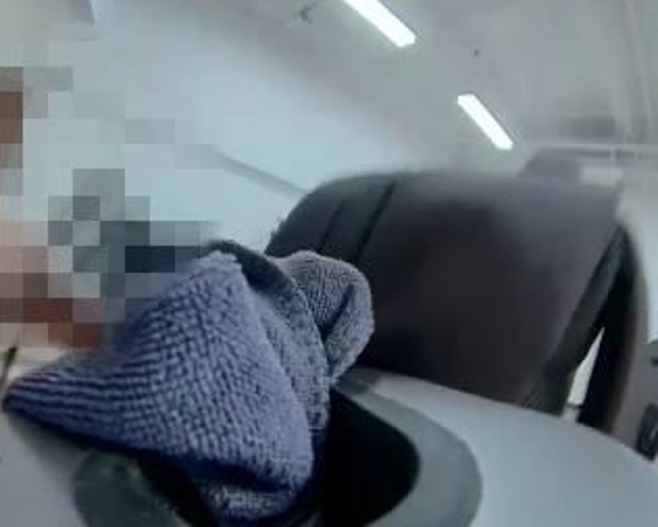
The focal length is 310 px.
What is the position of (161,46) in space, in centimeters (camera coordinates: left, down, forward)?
(161.8, -209.5, 235.4)

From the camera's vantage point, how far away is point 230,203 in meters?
3.40

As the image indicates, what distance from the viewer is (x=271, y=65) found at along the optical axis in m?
3.06

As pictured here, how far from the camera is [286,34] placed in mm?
3003

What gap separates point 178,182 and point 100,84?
126.5 cm

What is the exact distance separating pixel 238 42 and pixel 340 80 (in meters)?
1.42

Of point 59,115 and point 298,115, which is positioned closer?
point 59,115

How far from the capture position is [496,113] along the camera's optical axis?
3.89 meters

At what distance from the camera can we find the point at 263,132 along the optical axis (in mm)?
3315

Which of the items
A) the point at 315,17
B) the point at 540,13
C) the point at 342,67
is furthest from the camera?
the point at 342,67

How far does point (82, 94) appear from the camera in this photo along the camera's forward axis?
83.47 inches

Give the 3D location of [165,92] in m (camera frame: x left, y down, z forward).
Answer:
(1.613, -1.673, 2.570)

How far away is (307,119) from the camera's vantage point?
11.665 feet

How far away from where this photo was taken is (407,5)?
2.45 meters

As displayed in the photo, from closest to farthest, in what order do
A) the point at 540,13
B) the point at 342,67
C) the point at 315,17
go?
1. the point at 540,13
2. the point at 315,17
3. the point at 342,67

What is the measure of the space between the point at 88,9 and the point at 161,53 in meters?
0.87

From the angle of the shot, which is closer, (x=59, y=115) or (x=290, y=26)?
(x=59, y=115)

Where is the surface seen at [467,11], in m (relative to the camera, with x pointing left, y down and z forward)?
(-1.411, -2.308, 2.339)

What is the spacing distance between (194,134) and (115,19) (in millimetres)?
1420

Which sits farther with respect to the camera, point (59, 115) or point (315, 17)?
point (315, 17)

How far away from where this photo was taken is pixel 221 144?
3105mm

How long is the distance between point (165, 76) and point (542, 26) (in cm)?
370.8

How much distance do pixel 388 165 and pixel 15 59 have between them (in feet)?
15.45
